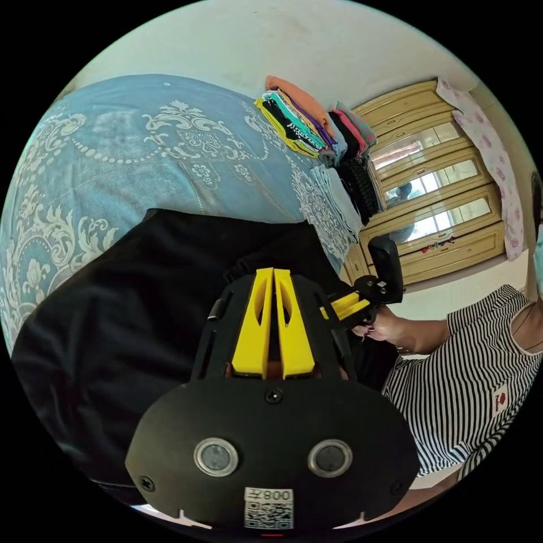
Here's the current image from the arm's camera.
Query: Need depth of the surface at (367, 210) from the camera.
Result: 1.139 m
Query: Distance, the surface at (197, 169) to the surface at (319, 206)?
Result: 0.617 m
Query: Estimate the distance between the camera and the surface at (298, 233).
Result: 0.470 m
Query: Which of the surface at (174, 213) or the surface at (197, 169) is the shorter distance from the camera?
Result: the surface at (174, 213)
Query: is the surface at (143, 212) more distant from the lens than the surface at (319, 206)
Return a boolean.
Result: false
